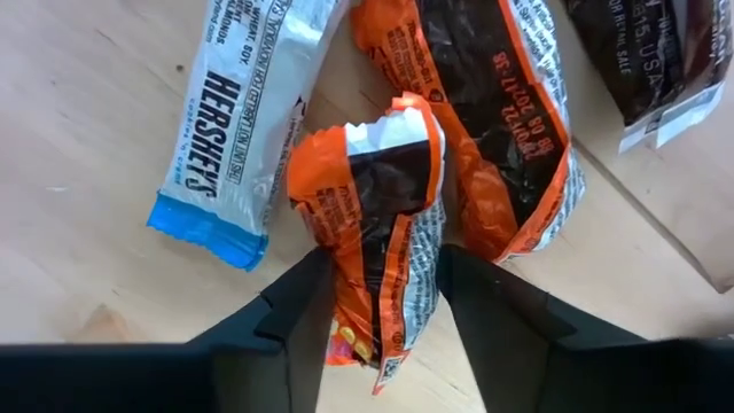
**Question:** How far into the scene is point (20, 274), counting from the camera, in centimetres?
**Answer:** 11.7 cm

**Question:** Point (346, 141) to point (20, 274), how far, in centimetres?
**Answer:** 11.7 cm

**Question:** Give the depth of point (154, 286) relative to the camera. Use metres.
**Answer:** 0.117 m

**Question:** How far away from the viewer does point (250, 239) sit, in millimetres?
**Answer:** 100 mm

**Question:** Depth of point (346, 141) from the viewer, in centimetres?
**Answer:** 8.1 cm

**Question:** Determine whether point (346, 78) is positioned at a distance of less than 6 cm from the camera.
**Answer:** no

